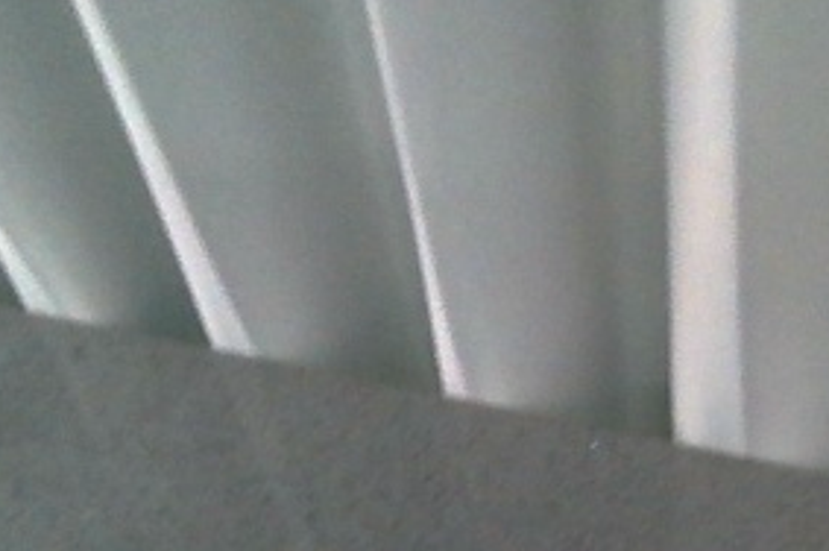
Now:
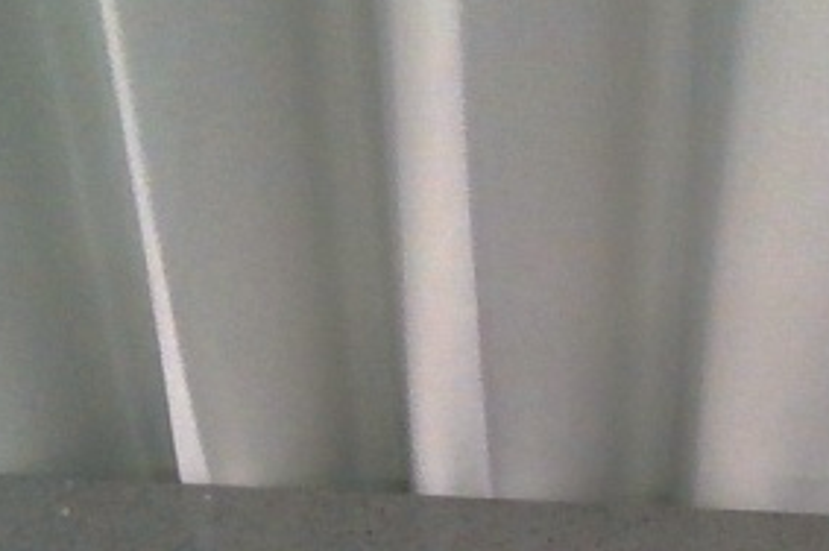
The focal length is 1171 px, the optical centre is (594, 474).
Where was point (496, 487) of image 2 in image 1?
[751, 447]
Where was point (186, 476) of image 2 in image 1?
[447, 387]
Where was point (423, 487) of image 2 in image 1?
[677, 434]
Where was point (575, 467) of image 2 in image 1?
out of view
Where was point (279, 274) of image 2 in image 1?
[541, 208]
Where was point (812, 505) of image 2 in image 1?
out of view
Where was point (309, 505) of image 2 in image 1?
[558, 441]
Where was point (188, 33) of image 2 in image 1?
out of view
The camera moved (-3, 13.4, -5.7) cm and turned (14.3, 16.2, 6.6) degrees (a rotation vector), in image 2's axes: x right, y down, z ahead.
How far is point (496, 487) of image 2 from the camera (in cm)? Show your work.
Match in image 1: (751, 447)
Lens distortion: small
Corrected for the turn = (751, 447) rotated by (-14.3, -16.2, -6.6) degrees = (430, 747)
Parallax in y = 747 - 487 = 260 px
Pixels from centre = 747 - 474 = 273 px
Depth = (focal length * move down - pixels from centre * move ahead) / parallax = (1171 * 13.4 - 273 * (-5.7)) / 260 = (15691.4 - (-1556.1)) / 260 = 17247.5 / 260 = 66.3 cm
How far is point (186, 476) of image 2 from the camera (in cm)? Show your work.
Match in image 1: (447, 387)
Lens distortion: small
Corrected for the turn = (447, 387) rotated by (-14.3, -16.2, -6.6) degrees = (90, 728)
Parallax in y = 728 - 476 = 252 px
Pixels from centre = 728 - 474 = 254 px
Depth = (focal length * move down - pixels from centre * move ahead) / parallax = (1171 * 13.4 - 254 * (-5.7)) / 252 = (15691.4 - (-1447.8)) / 252 = 17139.2 / 252 = 68.0 cm
